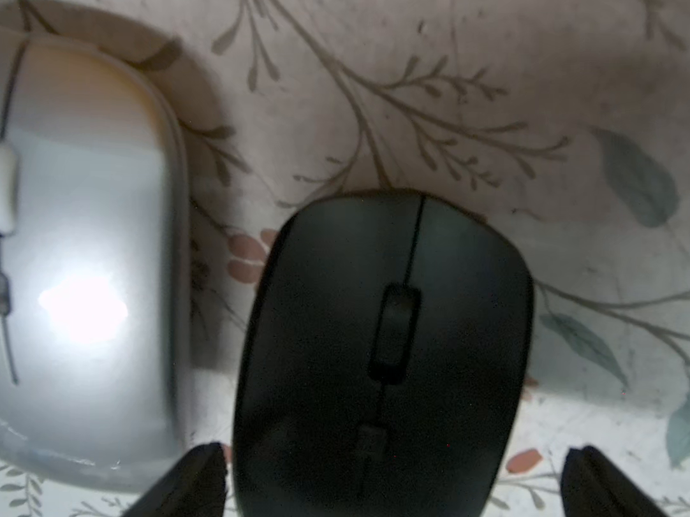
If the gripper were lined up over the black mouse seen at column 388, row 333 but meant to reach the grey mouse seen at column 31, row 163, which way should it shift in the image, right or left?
Left.

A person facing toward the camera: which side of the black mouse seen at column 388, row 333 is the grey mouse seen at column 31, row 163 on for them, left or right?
Right.

